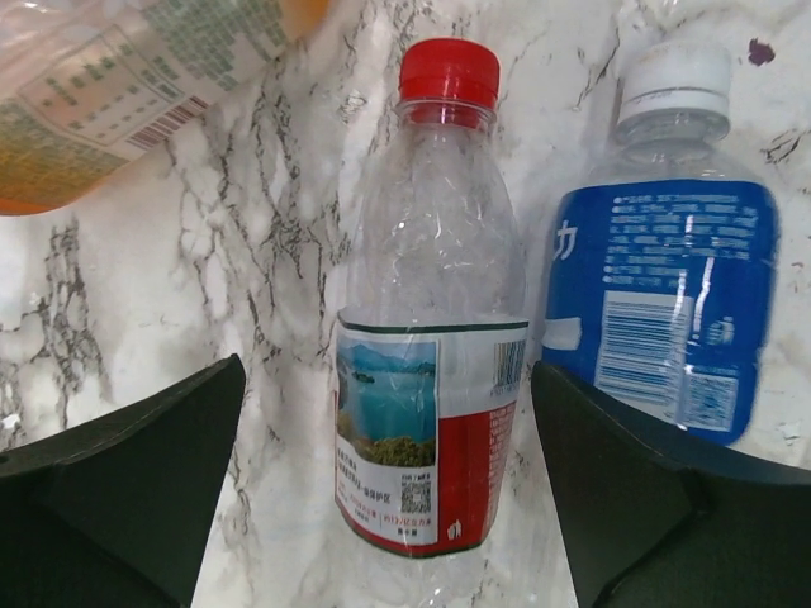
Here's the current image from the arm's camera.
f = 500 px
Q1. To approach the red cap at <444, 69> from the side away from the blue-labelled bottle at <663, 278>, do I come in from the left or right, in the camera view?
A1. left

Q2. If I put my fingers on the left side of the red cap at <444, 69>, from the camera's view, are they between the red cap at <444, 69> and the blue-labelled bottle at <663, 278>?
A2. no

